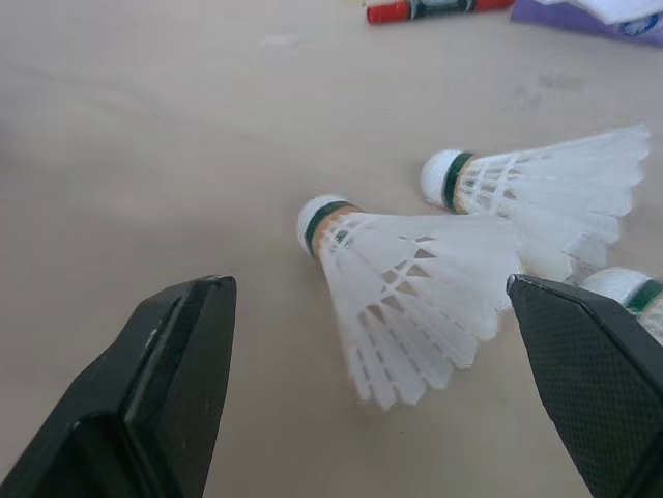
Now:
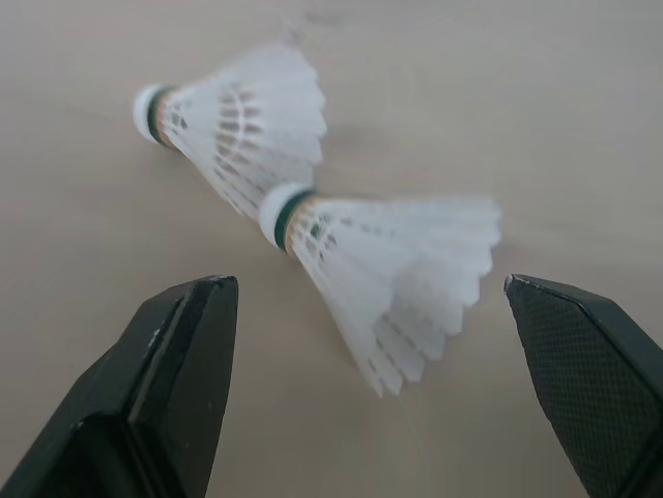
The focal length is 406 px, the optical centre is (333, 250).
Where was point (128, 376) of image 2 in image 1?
on the gripper
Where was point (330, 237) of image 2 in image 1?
moved
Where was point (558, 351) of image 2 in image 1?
on the gripper
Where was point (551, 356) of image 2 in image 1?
on the gripper
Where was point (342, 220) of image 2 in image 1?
moved
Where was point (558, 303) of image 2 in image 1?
on the gripper
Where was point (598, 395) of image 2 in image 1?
on the gripper
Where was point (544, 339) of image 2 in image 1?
on the gripper
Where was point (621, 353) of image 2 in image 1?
on the gripper
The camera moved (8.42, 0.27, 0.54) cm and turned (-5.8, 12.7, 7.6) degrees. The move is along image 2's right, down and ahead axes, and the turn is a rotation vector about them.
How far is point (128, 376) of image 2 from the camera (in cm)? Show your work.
In image 1: it moves with the camera, so can't triangulate
Estimated depth ≈ 5.8 cm
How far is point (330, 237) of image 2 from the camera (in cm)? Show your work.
In image 1: it moved, so can't triangulate
Estimated depth ≈ 11.8 cm
